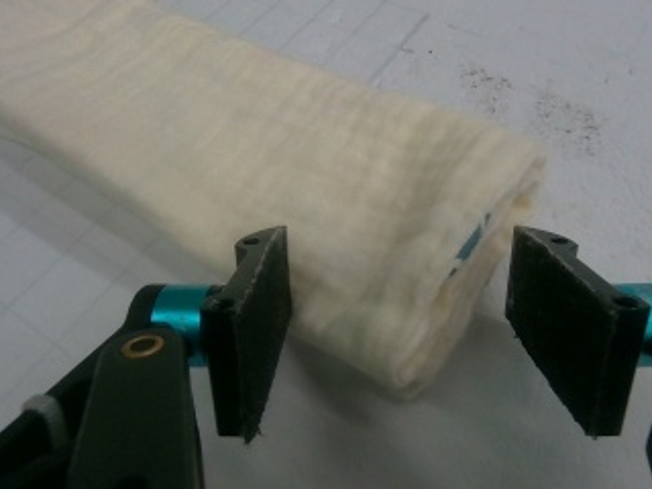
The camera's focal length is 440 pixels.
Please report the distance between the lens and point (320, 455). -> ~9.4 centimeters
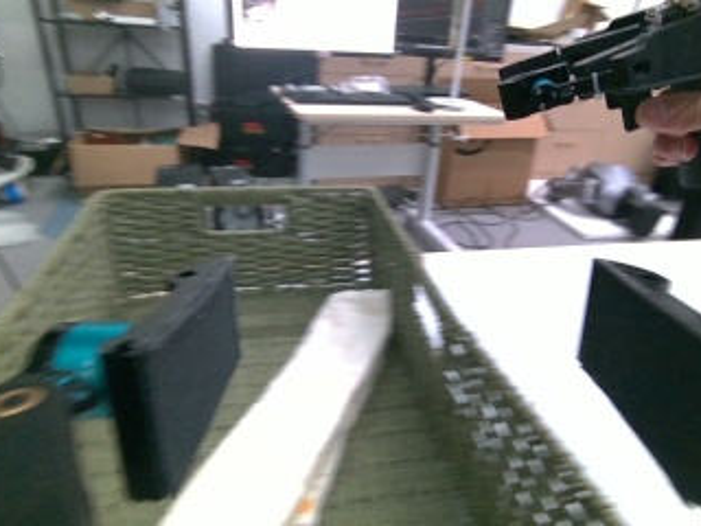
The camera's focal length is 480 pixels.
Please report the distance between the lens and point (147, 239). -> ~46.5 centimeters
